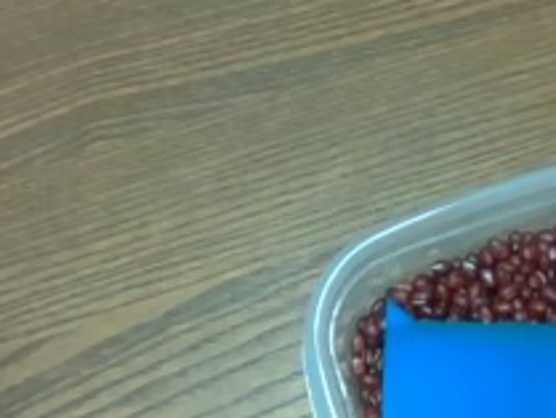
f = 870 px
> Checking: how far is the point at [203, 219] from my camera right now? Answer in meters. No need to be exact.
Estimated at 0.38 m.
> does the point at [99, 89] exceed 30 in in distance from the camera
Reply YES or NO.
NO
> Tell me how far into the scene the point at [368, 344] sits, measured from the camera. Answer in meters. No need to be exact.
I'd estimate 0.31 m.
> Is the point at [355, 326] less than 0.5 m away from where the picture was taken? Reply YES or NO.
YES
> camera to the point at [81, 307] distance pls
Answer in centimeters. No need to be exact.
38 cm, roughly.
